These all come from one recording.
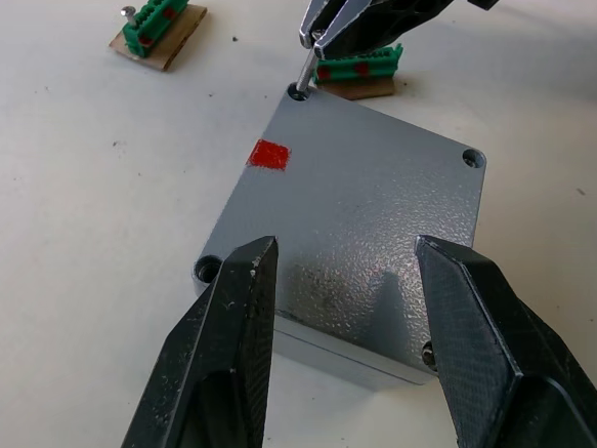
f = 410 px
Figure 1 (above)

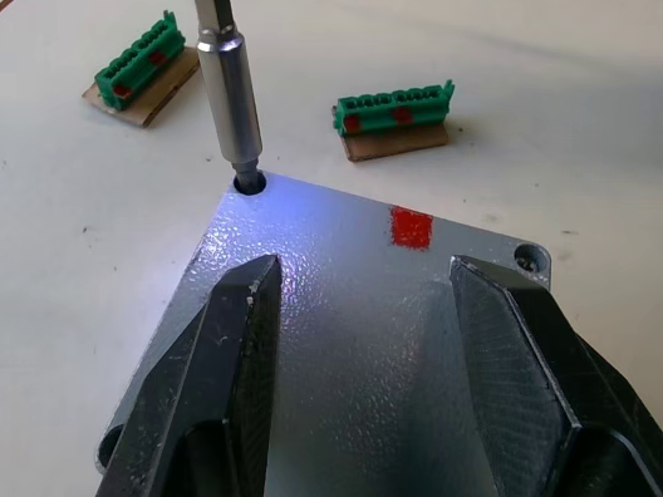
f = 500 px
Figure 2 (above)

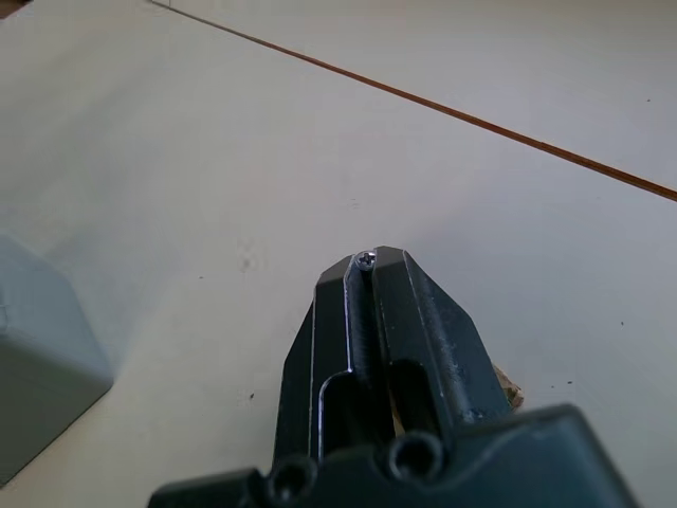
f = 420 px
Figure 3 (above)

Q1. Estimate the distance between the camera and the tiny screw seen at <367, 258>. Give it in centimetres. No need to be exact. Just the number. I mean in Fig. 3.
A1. 9

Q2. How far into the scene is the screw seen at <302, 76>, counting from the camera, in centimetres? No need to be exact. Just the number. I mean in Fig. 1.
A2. 13

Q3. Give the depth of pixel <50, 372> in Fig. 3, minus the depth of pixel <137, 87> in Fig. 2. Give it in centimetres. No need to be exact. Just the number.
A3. -7

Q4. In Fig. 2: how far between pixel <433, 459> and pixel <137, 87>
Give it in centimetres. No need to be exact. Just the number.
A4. 17

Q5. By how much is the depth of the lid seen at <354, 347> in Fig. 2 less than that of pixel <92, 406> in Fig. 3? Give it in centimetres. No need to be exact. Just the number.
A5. 4

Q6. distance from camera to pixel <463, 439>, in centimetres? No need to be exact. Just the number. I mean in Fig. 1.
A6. 7

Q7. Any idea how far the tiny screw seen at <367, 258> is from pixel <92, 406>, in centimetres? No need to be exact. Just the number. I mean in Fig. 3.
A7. 11

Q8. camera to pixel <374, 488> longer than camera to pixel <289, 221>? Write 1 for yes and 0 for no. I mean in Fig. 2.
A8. 0

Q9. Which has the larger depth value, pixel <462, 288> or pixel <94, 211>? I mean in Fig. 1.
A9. pixel <94, 211>

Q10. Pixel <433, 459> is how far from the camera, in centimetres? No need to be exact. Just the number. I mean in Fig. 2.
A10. 9

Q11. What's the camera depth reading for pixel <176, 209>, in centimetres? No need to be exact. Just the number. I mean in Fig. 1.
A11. 17

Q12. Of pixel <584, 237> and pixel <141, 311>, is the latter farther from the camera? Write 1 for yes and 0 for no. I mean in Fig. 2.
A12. 0

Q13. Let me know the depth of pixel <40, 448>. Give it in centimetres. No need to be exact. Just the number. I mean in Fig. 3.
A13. 13

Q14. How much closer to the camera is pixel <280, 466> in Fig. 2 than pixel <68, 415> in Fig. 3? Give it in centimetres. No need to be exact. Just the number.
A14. 4

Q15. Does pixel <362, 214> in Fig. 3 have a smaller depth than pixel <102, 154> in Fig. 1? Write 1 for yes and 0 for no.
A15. 1

